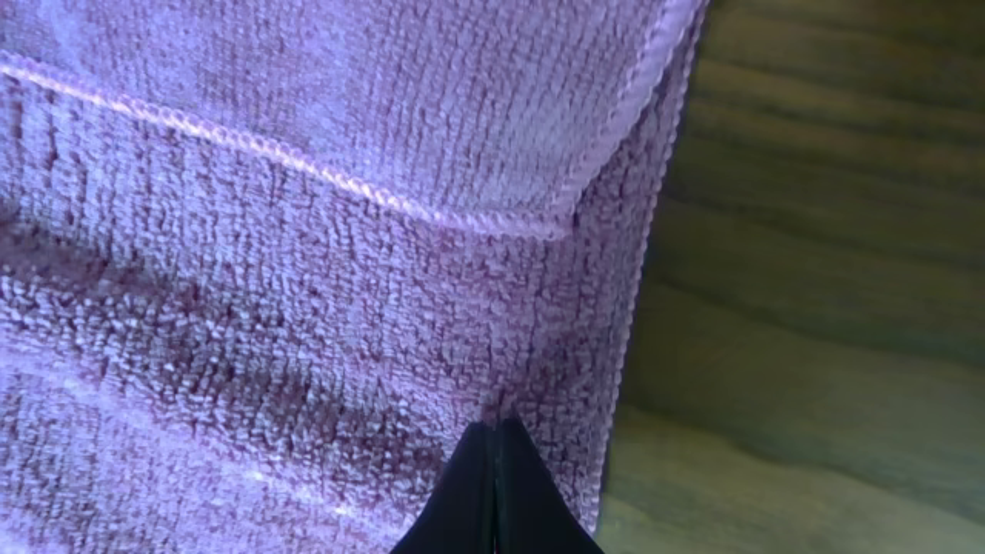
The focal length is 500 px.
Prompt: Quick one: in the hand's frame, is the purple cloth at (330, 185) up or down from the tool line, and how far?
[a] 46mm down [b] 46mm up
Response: [b] 46mm up

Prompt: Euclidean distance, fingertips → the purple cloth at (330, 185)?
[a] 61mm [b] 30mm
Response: [a] 61mm

